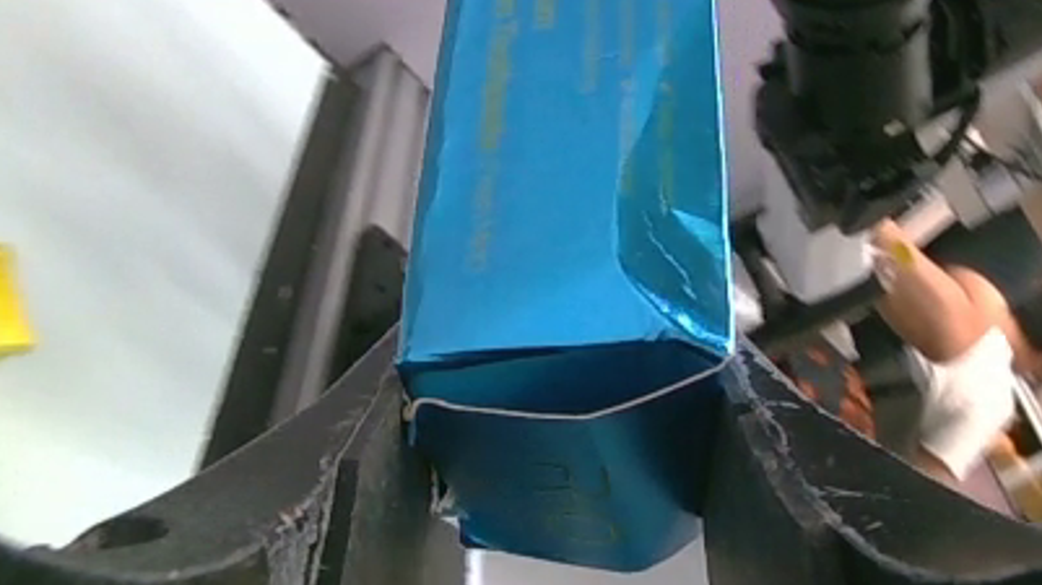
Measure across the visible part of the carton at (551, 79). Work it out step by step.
Actual size ≈ 3.7 cm
Opposite edges: (441, 67), (717, 99)
Apparent size = √((717 - 441)² + (99 - 67)²) = 278 px
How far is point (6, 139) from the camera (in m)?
0.408
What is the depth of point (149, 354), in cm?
41.3
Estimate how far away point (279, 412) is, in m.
0.459
